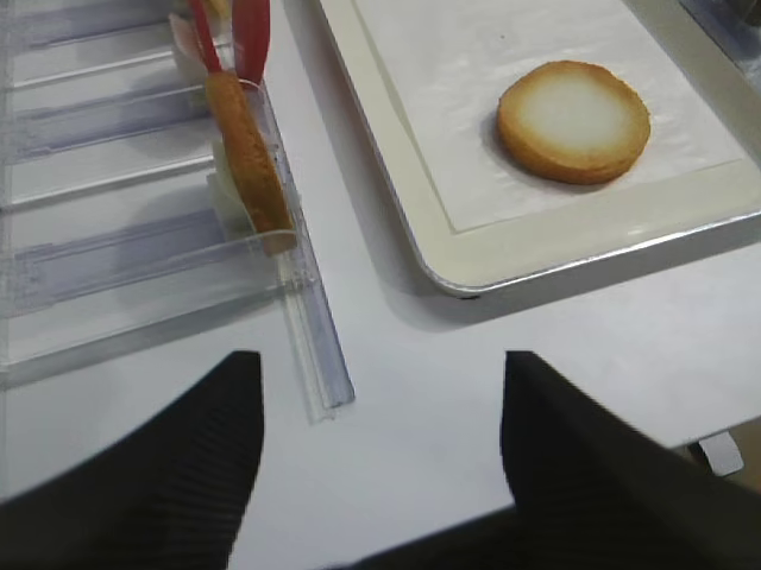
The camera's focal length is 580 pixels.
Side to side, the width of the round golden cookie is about 10 centimetres.
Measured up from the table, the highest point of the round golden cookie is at 2 centimetres.
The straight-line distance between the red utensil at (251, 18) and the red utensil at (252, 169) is 13 centimetres.
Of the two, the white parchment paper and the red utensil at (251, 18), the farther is the white parchment paper.
